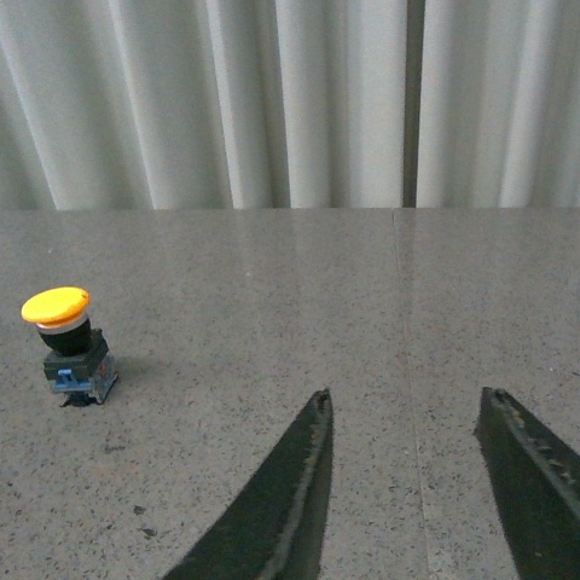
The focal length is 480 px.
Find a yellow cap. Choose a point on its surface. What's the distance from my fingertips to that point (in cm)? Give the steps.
Where the fingertips would meet: at (388, 403), depth ≈ 10.0 cm
Yellow cap: at (56, 307), depth ≈ 29.7 cm
Ahead = object depth - fingertip depth = 29.7 - 10.0 = 19.7 cm
Right of the fingertips ≈ -19.1 cm
Down from the fingertips ≈ -1.5 cm
Distance = sqrt(ahead^2 + right^2 + down^2) = sqrt(19.7^2 + (-19.1)^2 + (-1.5)^2) = 27.5 cm
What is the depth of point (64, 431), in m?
0.311
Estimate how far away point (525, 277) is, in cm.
48.7
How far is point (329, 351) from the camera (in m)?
0.384
